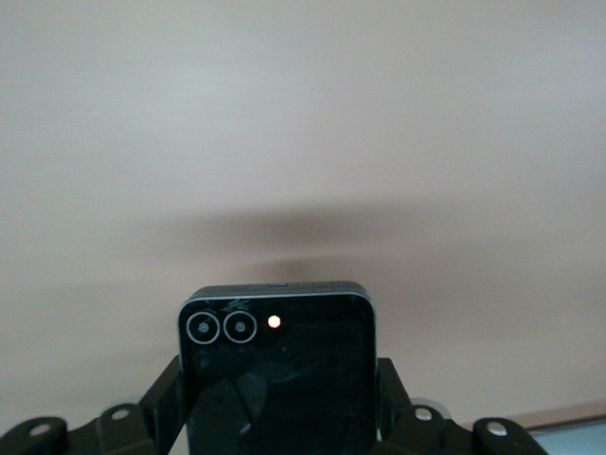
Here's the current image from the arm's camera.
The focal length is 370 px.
How far off is the spot at pixel column 412, row 332 from whoever took this picture? No need to be exact. 29 centimetres
Is the distance from the camera to the spot at pixel column 16, row 202 greater than the distance to the spot at pixel column 498, row 327? No
Looking at this photo, what's the depth of the spot at pixel column 418, row 324? No need to be exact. 29 centimetres
